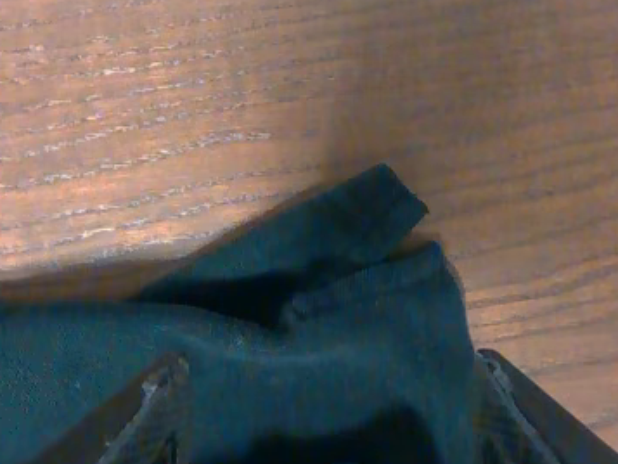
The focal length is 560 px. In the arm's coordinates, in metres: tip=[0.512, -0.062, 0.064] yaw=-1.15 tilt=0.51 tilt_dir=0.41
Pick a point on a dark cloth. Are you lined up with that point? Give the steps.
Dark cloth: pixel (352, 407)
Where the gripper would land: (327, 329)
Gap right in the image ≈ 0.007 m
Gap up in the image ≈ -0.023 m
Image right, in the arm's axes = (cos(yaw), sin(yaw)) = (cos(-1.15), sin(-1.15)) = (0.408, -0.913)
Image up, in the arm's axes = (-sin(yaw), cos(yaw)) = (0.913, 0.408)
Move = gap right × image right + gap up × image up = 0.007 × (0.408, -0.913) + (-0.023) × (0.913, 0.408) = (-0.018, -0.016) m
New position = tip + move = (0.512, -0.062) + (-0.018, -0.016) = (0.494, -0.078) m
Length of the move = √((-0.018)² + (-0.016)²) = 0.024 m
Lined up (within 0.02 m)? 0.024 ≥ 0.02, so no
